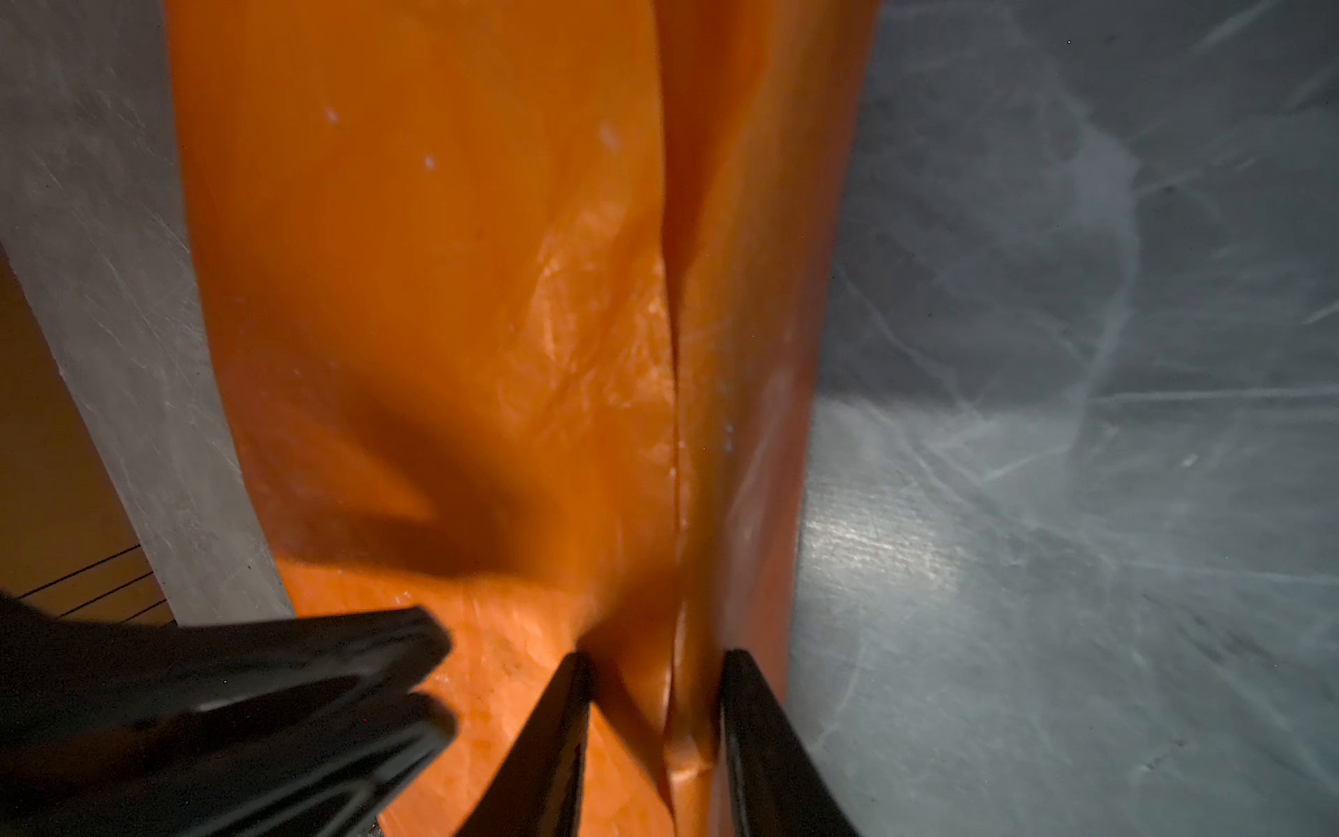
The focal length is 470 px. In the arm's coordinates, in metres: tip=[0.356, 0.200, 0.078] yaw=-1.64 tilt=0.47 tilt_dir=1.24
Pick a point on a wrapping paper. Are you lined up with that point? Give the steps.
Wrapping paper: at (594, 305)
Where the gripper would land: (658, 676)
Gap right in the image ≈ -0.007 m
Gap up in the image ≈ 0.071 m
Image right, in the arm's axes = (cos(yaw), sin(yaw)) = (cos(-1.64), sin(-1.64)) = (-0.069, -0.998)
Image up, in the arm's axes = (-sin(yaw), cos(yaw)) = (0.998, -0.069)
Move = gap right × image right + gap up × image up = -0.007 × (-0.069, -0.998) + 0.071 × (0.998, -0.069) = (0.071, 0.002) m
Goal = tip + move = (0.356, 0.200) + (0.071, 0.002) = (0.427, 0.202) m
Length of the move = √(0.071² + 0.002²) = 0.071 m
Lined up (within 0.02 m)? 0.071 ≥ 0.02, so no
